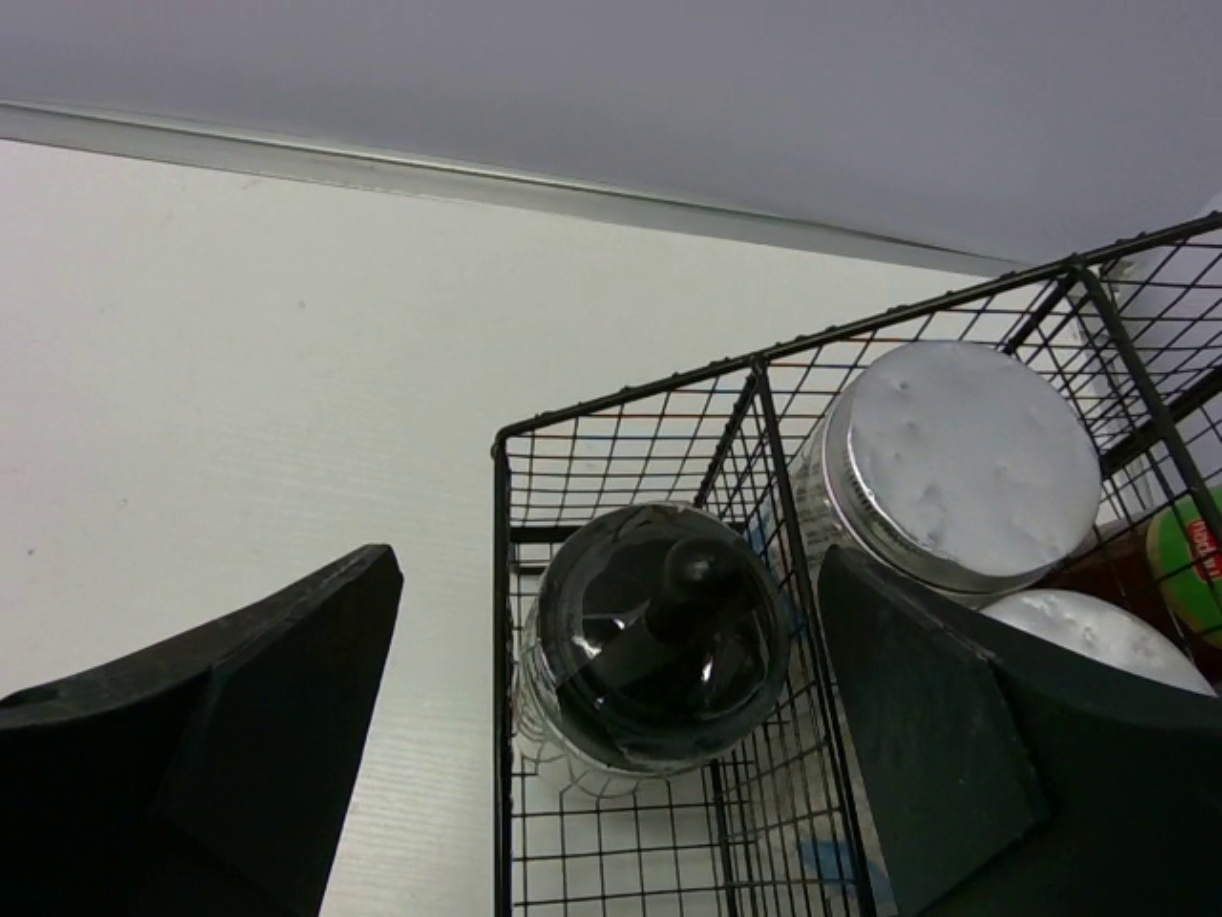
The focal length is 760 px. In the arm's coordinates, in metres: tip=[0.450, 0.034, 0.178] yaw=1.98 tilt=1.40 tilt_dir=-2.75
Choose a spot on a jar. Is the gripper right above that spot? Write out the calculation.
Jar: at (655, 635)
Spot straight below the gripper: (594, 607)
Gap right in the image ~ 0.013 m
Gap up in the image ~ -0.007 m
Image right, in the arm's axes = (cos(yaw), sin(yaw)) = (cos(1.98), sin(1.98)) = (-0.398, 0.917)
Image up, in the arm's axes = (-sin(yaw), cos(yaw)) = (-0.917, -0.398)
Move = gap right * image right + gap up * image up = 0.013 * (-0.398, 0.917) + (-0.007) * (-0.917, -0.398) = (0.001, 0.015) m
Target = tip + move = (0.450, 0.034) + (0.001, 0.015) = (0.451, 0.049) m
Distance to move = sqrt(0.001**2 + 0.015**2) = 0.015 m
Lined up (within 0.02 m)? 0.015 < 0.02, so yes
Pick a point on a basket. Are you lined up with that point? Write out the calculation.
Basket: at (707, 841)
Spot straight below the gripper: (594, 607)
Gap right in the image ~ 0.054 m
Gap up in the image ~ -0.038 m
Image right, in the arm's axes = (cos(yaw), sin(yaw)) = (cos(1.98), sin(1.98)) = (-0.398, 0.917)
Image up, in the arm's axes = (-sin(yaw), cos(yaw)) = (-0.917, -0.398)
Move = gap right * image right + gap up * image up = 0.054 * (-0.398, 0.917) + (-0.038) * (-0.917, -0.398) = (0.013, 0.065) m
Target = tip + move = (0.450, 0.034) + (0.013, 0.065) = (0.463, 0.099) m
Distance to move = sqrt(0.013**2 + 0.065**2) = 0.066 m
Lined up (within 0.02 m)? 0.066 >= 0.02, so no
